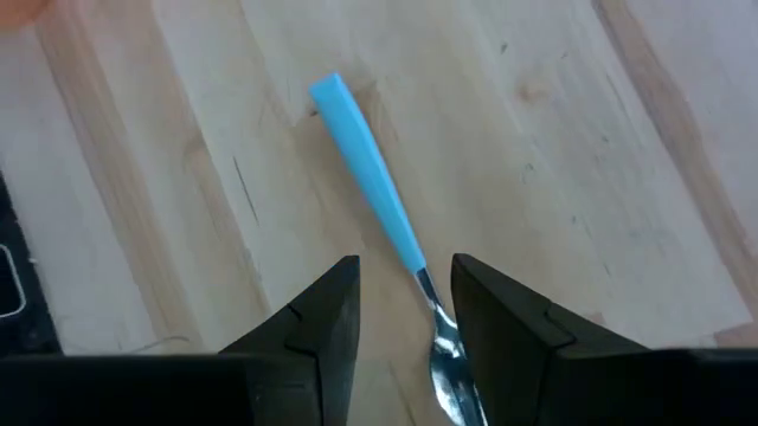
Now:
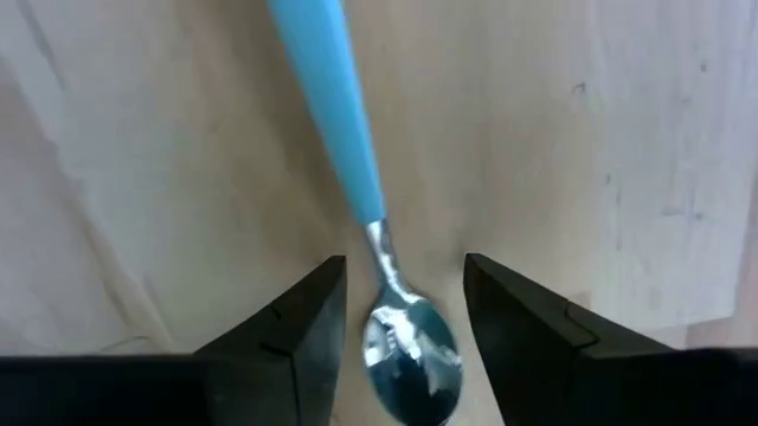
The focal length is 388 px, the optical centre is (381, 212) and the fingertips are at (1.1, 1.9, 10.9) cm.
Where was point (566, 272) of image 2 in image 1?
[577, 297]
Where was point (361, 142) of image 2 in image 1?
[395, 207]
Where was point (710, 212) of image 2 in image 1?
[667, 227]
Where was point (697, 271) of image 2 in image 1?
[689, 282]
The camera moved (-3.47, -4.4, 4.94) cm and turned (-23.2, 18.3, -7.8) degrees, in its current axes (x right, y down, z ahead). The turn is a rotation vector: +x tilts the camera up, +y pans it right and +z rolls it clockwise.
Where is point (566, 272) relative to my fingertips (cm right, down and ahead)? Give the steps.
Same point in image 1: (577, 297)
Lens distortion: small
With the camera's turn undone = (577, 297) rotated by (23.2, -18.3, 7.8) degrees = (435, 152)
Shift in x = 435 - 566 = -131 px
Pixels from centre = 435 - 381 = 54 px
Depth = (focal length * move right - pixels from centre * move ahead) / shift = (388 * (-3.47) - 54 * 4.94) / (-131) = (-1346.36 - 266.76) / (-131) = -1613.12 / (-131) = 12.3 cm
Right of the camera = (x - centre x) * depth / focal length = (566 - 381) * 12.3 / 388 = 5.9 cm
Down from the camera = (y - centre y) * depth / focal length = (272 - 212) * 12.3 / 388 = 1.9 cm
From the fingertips = (right, down, depth) - fingertips = (5.9, 1.9, 12.3) - (1.1, 1.9, 10.9) = (4.8, 0.0, 1.4) cm
Is that point where the fingertips would close? maybe
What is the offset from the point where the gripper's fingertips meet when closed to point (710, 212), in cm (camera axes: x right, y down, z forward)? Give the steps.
Same point in image 1: (667, 227)
Lens distortion: small
With the camera's turn undone = (667, 227) rotated by (23.2, -18.3, 7.8) degrees = (522, 101)
Shift in x = 522 - 710 = -188 px
Pixels from centre = 522 - 381 = 141 px
Depth = (focal length * move right - pixels from centre * move ahead) / shift = (388 * (-3.47) - 141 * 4.94) / (-188) = (-1346.36 - 696.54) / (-188) = -2042.9 / (-188) = 10.9 cm
Right of the camera ~ 9.4 cm
Down from the camera ~ 0.0 cm
From the fingertips = (right, down, depth) - fingertips = (9.4, 0.0, 10.9) - (1.1, 1.9, 10.9) = (8.3, -1.9, 0.0) cm
Is that point where the fingertips would close? no
